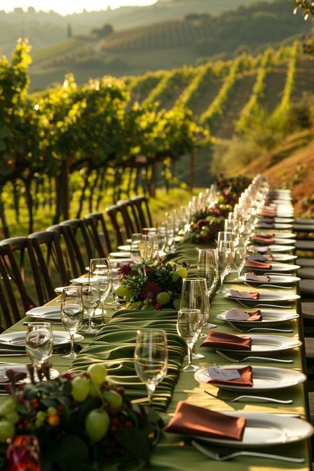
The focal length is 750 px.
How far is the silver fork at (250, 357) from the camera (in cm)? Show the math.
Opposite edges: (216, 353), (293, 362)
Real size ≈ 24.8 cm
Apparent size = √((293 − 216)² + (362 − 353)²) = 78 px
Distance from the camera = focal length × real size / apparent size = 750 × 24.8 / 78 = 238.5 cm
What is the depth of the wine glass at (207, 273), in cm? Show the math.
Opposite edges: (210, 248), (210, 297)
Real size ≈ 19.1 cm
Apparent size = 297 − 248 = 49 px
Distance from the camera = focal length × real size / apparent size = 750 × 19.1 / 49 = 292.3 cm
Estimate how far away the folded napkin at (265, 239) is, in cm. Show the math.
Opposite edges: (253, 238), (274, 240)
Real size ≈ 15.0 cm
Apparent size = √((274 − 253)² + (240 − 238)²) = 21 px
Distance from the camera = focal length × real size / apparent size = 750 × 15.0 / 21 = 535.7 cm
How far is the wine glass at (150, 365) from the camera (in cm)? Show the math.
Opposite edges: (150, 329), (150, 400)
Real size ≈ 16.7 cm
Apparent size = 400 − 329 = 71 px
Distance from the camera = focal length × real size / apparent size = 750 × 16.7 / 71 = 176.4 cm
